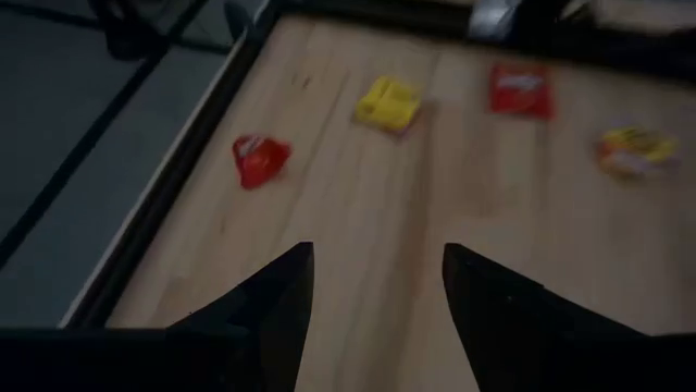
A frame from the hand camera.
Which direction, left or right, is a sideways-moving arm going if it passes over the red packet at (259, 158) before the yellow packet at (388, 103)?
right

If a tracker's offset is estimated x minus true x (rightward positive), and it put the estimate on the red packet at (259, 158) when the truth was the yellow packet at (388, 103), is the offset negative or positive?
negative

